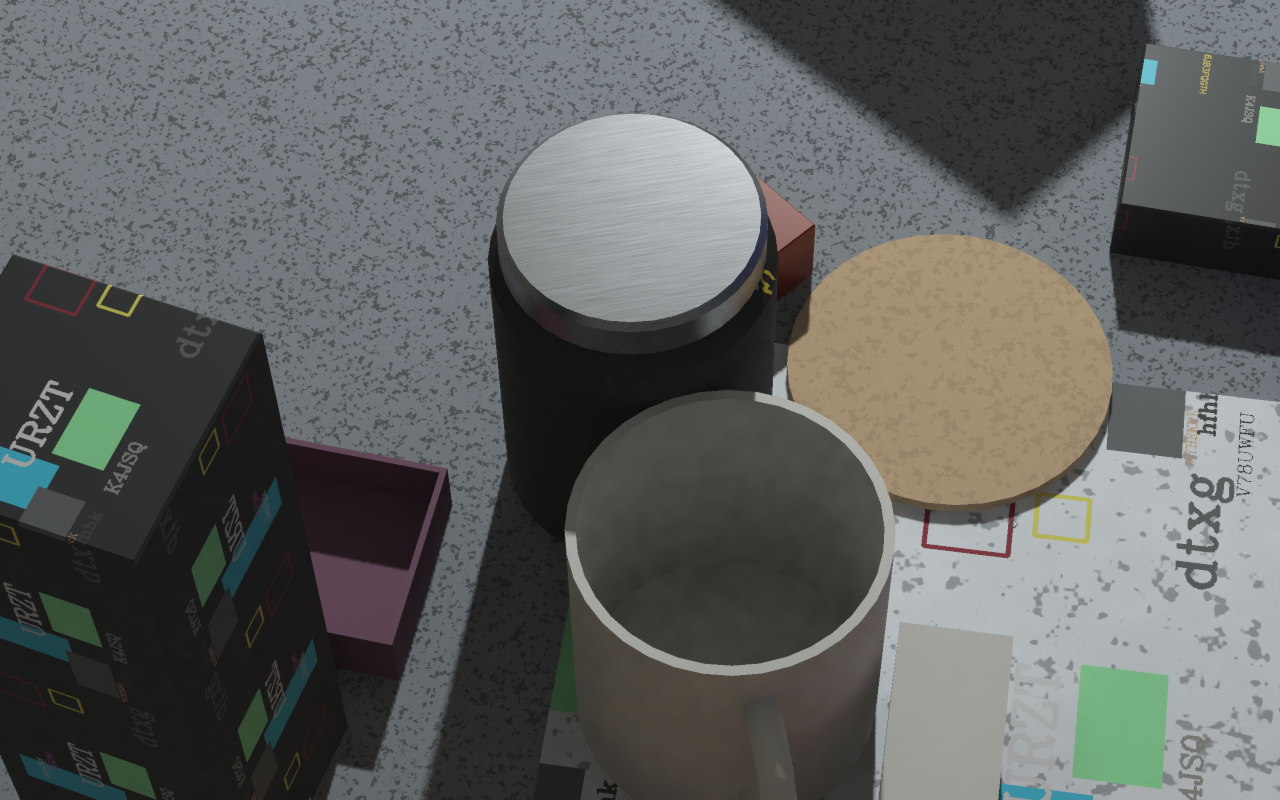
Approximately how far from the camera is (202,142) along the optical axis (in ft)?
3.30

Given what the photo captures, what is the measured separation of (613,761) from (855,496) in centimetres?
10.7

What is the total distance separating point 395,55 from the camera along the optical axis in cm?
102.7

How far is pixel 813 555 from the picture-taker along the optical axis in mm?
886

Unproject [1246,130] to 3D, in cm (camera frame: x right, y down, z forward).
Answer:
(20.0, -8.9, 96.9)

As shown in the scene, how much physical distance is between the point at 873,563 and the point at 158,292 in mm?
275

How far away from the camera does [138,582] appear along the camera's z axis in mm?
681

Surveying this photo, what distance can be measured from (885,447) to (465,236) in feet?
0.53

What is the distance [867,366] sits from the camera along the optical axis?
0.95 meters

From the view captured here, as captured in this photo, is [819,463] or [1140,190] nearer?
[819,463]

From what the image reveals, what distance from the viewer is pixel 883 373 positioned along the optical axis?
0.94 m

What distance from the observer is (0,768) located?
0.88m

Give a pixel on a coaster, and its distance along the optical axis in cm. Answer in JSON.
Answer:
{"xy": [954, 369], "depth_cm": 94.6}

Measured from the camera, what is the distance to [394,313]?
3.173 ft

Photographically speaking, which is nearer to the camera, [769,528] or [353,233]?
[769,528]

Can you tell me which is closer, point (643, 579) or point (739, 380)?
point (739, 380)

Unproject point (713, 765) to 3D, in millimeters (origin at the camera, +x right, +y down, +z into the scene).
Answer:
(21, 103, 829)

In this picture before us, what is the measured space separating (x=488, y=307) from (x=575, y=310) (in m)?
0.16
